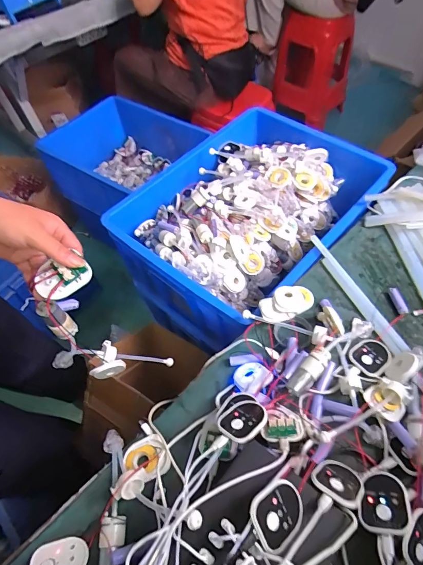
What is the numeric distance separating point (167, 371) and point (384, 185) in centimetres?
68.5

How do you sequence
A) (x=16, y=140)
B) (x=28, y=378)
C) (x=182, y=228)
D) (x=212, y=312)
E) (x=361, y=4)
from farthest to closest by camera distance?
(x=16, y=140) → (x=361, y=4) → (x=28, y=378) → (x=182, y=228) → (x=212, y=312)

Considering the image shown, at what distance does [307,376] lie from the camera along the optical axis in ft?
1.402

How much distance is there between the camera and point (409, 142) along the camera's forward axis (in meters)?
1.340

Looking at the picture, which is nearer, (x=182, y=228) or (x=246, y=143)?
(x=182, y=228)

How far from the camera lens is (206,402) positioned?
47.4 cm

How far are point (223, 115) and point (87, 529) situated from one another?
1521 mm

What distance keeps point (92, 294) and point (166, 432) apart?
1.250 meters

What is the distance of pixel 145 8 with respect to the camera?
1.226 metres

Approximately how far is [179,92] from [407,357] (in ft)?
4.737

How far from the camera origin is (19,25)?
1.276 m

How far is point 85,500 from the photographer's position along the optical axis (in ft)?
1.340

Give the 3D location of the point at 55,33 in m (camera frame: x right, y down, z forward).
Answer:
(-0.531, -0.850, 1.263)

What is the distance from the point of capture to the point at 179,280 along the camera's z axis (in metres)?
0.636

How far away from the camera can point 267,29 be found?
82.13 inches

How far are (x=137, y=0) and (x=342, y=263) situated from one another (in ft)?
3.976

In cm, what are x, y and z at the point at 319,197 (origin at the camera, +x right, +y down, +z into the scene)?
(27.1, -20.9, 84.4)

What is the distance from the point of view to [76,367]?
119.1 cm

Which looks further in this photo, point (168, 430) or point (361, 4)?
point (361, 4)

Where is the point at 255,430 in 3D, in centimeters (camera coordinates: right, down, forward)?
(5.1, 17.1, 37.4)

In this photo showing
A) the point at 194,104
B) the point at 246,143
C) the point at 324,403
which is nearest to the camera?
the point at 324,403

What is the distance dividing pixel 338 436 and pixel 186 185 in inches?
25.23

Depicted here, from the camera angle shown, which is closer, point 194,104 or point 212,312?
point 212,312
